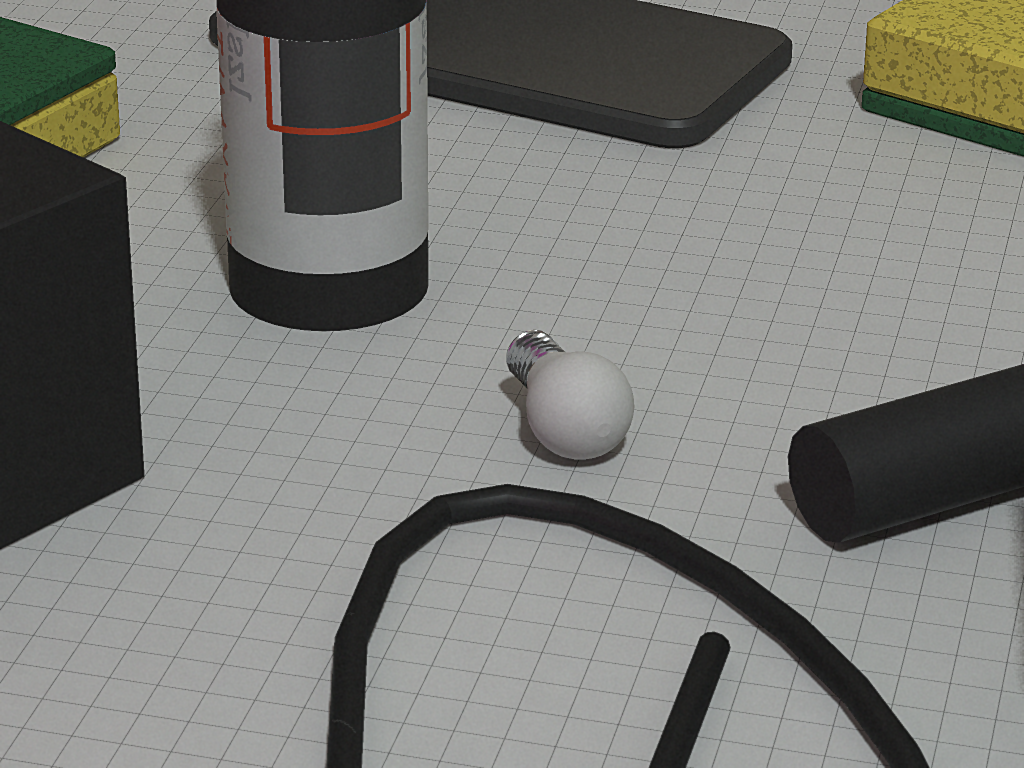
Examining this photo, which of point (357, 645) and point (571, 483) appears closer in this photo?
point (357, 645)

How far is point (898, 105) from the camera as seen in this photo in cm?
80.9

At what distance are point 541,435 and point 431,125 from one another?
18.0 centimetres

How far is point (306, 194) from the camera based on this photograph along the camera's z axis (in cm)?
68.9

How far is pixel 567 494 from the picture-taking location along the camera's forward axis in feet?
2.07

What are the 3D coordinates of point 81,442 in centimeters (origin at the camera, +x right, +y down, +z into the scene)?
(-8.9, 1.2, 62.9)

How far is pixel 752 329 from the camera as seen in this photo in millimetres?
708

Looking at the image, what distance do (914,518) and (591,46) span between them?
0.25 m

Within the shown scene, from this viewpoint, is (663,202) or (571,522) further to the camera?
(663,202)

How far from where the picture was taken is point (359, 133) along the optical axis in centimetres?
68.4

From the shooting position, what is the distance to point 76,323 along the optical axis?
0.62 meters

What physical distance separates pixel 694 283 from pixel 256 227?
107 mm

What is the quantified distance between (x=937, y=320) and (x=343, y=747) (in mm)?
222

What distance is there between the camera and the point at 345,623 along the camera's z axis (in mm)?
589

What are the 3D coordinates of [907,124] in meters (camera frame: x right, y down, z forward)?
(0.106, -0.069, 0.810)

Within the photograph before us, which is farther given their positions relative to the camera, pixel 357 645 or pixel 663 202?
pixel 663 202

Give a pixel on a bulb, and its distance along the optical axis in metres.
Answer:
[571, 396], 0.642 metres

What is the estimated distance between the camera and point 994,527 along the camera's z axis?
63.3 centimetres
